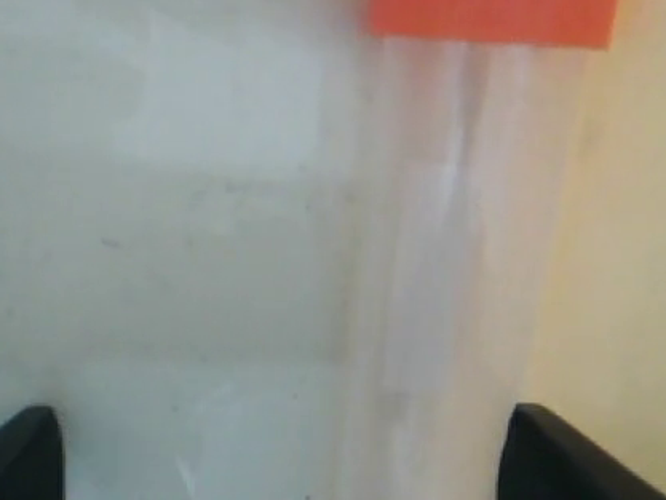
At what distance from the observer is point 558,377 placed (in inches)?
5.68

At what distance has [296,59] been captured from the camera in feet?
0.400

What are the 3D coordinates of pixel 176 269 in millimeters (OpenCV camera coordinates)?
(-25, 3, 124)

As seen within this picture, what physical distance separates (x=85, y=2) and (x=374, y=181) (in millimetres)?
52

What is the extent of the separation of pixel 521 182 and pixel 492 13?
36 millimetres

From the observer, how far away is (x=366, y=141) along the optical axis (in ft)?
0.418

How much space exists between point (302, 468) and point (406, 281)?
0.038m

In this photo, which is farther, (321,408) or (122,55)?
(321,408)

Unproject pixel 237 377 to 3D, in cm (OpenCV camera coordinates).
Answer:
(-1.6, 2.1, 13.1)

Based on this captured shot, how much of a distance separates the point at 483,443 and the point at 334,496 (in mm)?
28

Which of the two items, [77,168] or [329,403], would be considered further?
[329,403]

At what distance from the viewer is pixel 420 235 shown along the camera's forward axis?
13.3 centimetres

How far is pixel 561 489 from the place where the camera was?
9.9 cm

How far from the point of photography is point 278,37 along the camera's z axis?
120 millimetres

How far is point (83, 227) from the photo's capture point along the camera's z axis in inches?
4.64

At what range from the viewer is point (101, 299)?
12.1 centimetres
